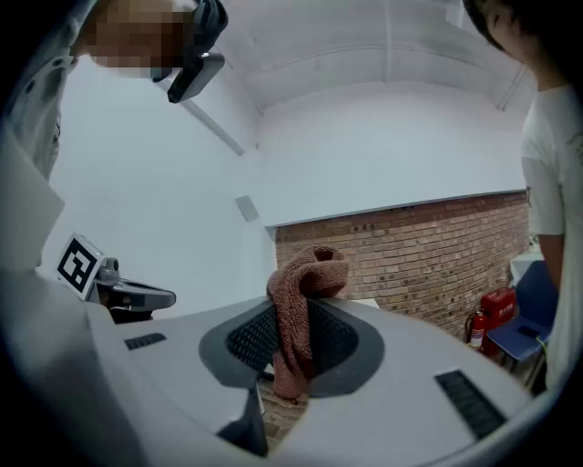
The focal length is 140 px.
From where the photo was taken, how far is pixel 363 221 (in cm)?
108.6

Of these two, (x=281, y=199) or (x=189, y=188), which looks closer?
(x=189, y=188)

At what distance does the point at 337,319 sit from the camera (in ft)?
0.22

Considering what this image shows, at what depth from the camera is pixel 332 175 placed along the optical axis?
1107 mm

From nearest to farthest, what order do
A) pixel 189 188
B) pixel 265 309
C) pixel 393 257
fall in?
pixel 265 309 → pixel 189 188 → pixel 393 257

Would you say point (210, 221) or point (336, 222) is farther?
point (336, 222)

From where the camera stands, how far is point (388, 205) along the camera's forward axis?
898 mm

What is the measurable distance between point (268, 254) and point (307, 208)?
1.777 feet

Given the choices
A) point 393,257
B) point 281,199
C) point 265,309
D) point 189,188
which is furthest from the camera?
point 281,199

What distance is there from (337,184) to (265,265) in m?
0.92

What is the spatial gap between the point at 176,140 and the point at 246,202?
0.74m

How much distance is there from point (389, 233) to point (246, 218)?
125.8 centimetres

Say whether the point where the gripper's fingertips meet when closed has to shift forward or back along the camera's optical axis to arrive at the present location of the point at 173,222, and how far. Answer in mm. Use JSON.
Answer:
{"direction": "forward", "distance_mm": 561}

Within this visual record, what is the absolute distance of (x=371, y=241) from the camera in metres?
1.03

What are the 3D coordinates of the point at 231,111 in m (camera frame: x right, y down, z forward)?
(-0.652, -1.294, 1.155)

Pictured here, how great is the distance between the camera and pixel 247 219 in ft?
4.11

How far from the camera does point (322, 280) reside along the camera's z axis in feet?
0.30

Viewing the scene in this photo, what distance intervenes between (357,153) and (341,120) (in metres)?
0.50

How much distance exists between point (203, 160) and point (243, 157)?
49.3cm

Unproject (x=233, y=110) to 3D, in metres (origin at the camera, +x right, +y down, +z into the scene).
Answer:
(-0.647, -1.335, 1.182)

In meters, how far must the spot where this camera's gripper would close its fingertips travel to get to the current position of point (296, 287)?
0.03

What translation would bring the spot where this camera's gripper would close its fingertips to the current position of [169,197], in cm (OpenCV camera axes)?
(-73.1, -25.2, 55.5)

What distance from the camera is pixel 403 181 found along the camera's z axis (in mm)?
877

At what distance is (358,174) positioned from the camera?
102.3 cm

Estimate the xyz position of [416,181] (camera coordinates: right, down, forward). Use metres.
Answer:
(0.991, -0.382, 0.832)

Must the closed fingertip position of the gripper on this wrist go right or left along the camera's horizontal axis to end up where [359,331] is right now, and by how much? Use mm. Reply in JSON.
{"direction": "right", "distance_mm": 39}

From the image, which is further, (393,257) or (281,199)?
(281,199)
